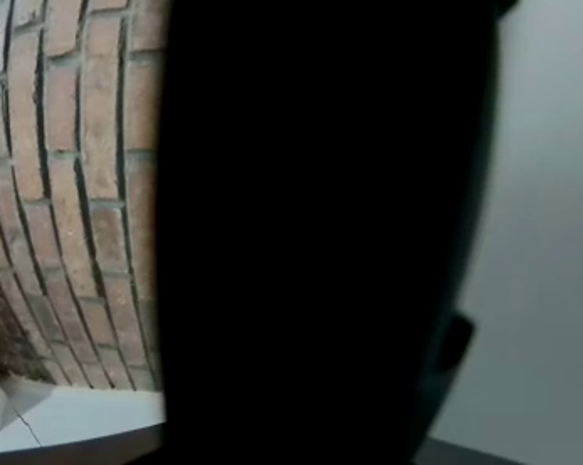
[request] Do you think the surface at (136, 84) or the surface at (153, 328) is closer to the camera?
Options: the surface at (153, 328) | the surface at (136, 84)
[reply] the surface at (136, 84)
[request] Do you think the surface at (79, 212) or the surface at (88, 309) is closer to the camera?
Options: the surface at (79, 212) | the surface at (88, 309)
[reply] the surface at (79, 212)
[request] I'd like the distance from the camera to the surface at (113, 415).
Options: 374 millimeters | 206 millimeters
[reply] 374 millimeters
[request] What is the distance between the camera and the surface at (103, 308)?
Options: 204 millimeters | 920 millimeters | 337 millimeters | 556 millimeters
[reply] 337 millimeters
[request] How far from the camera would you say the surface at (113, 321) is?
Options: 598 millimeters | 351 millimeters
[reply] 351 millimeters
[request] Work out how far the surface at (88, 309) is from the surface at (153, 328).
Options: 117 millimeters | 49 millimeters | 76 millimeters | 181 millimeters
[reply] 117 millimeters
